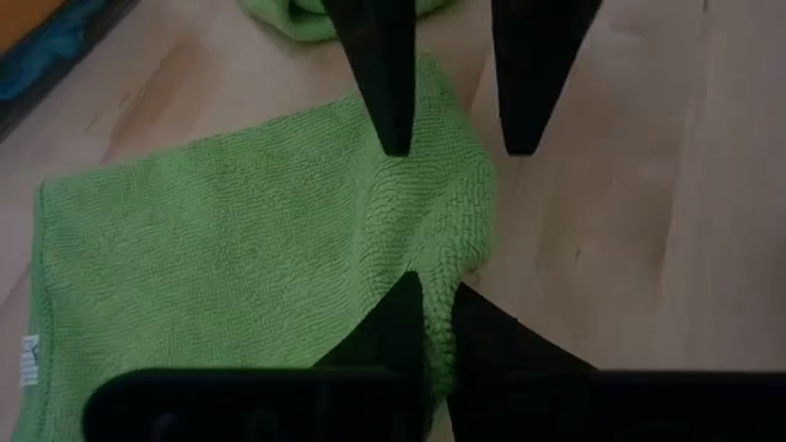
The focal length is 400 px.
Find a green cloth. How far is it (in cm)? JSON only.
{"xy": [225, 247], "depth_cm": 17.5}
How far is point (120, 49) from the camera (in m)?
0.246
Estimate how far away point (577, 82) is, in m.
0.195
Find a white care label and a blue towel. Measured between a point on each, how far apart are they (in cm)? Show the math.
White care label: at (28, 379), depth ≈ 16.8 cm
Blue towel: at (55, 43), depth ≈ 23.2 cm
Gap across the image ≈ 17.9 cm
Depth gap = 23.2 - 16.8 = 6.4 cm
Total distance = sqrt(gap across the image^2 + depth gap^2) = sqrt(17.9^2 + 6.4^2) = 19.0 cm
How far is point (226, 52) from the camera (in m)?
0.232
